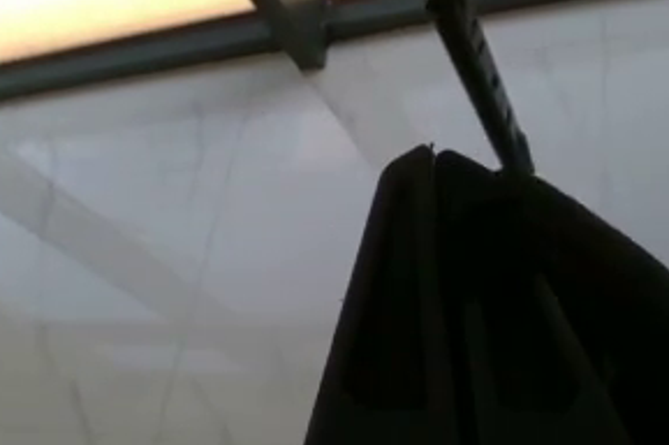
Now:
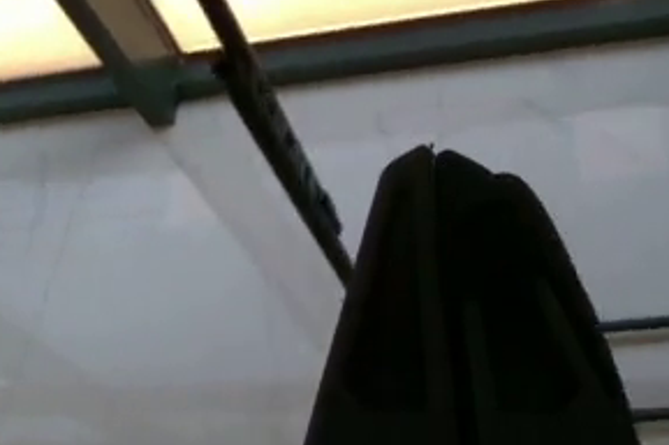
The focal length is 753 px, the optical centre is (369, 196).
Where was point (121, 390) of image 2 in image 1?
[285, 330]
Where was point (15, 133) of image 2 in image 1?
[168, 80]
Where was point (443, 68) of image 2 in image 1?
out of view
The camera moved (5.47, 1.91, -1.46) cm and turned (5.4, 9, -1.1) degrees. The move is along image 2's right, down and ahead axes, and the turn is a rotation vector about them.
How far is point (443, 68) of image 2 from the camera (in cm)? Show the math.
In image 1: out of view, so can't triangulate
Depth ≈ 121.7 cm
